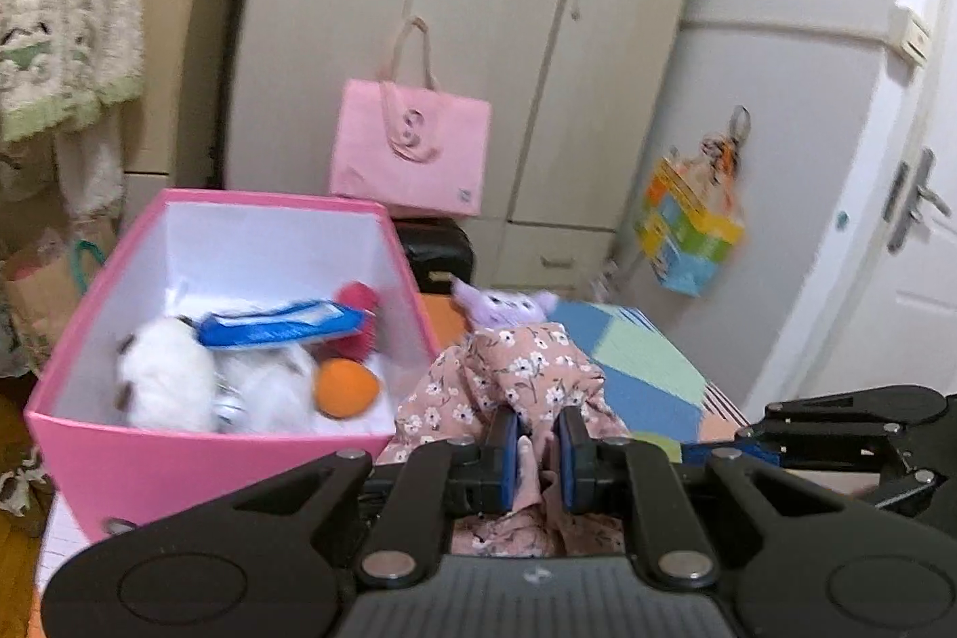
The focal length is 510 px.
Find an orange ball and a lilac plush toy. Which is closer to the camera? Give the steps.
Orange ball: at (345, 388), depth: about 32.8 cm
Lilac plush toy: at (505, 309), depth: about 47.5 cm
Depths: 32.8 < 47.5
Closer: orange ball
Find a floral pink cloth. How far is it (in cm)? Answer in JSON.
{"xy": [501, 384], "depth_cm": 14.5}
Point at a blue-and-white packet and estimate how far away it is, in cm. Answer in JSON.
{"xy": [284, 326], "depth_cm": 31.6}
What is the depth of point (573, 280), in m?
1.468
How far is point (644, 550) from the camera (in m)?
0.063
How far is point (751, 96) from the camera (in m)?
0.986
